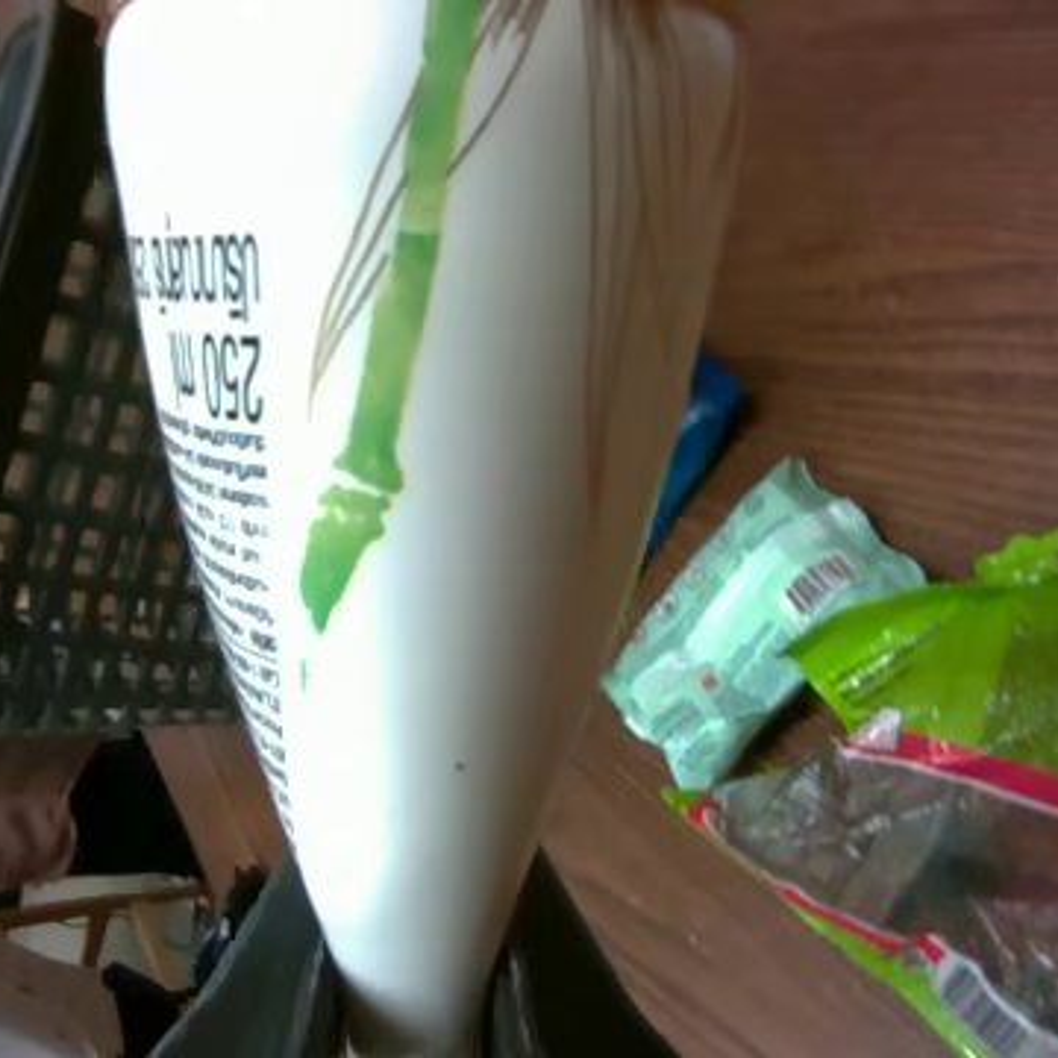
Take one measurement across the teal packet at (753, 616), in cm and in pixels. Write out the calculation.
Real size: about 11.9 cm
Edge pixels: (635, 732), (861, 512)
Size in the image = sqrt((861 - 635)^2 + (732 - 512)^2) = 315 px
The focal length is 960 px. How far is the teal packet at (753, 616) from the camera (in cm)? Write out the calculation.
Distance from the camera = focal length * real size / size in the image = 960 * 11.9 / 315 = 36.3 cm
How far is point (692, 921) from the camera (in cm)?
38.1
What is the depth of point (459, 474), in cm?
6.2
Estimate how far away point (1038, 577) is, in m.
0.27
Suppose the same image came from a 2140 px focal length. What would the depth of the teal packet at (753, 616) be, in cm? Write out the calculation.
Distance from the camera = focal length * real size / size in the image = 2140 * 11.9 / 315 = 80.8 cm
